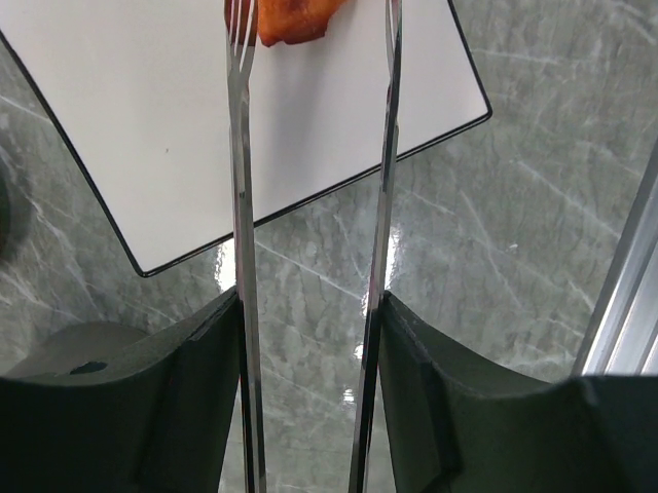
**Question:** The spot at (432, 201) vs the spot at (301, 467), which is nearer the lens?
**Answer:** spot at (432, 201)

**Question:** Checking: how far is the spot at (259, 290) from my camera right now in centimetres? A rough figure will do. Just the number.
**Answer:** 26

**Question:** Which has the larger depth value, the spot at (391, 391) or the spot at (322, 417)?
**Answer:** spot at (322, 417)

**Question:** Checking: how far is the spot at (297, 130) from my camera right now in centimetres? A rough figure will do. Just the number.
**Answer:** 22

